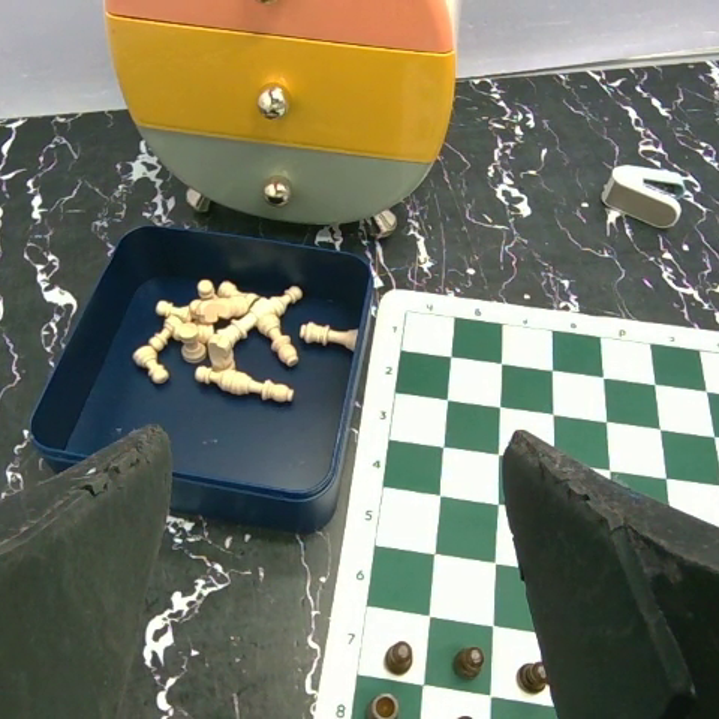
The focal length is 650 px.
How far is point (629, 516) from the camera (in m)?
0.091
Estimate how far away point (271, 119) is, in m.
0.437
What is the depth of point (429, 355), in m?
0.474
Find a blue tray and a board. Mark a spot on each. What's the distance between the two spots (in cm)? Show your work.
Blue tray: pixel (256, 450), depth ≈ 42.9 cm
Board: pixel (694, 411), depth ≈ 45.3 cm
Difference across the image ≈ 30.5 cm
Depth difference = 45.3 - 42.9 = 2.4 cm
Total distance = √(difference across the image² + depth difference²) = √(30.5² + 2.4²) = 30.6 cm
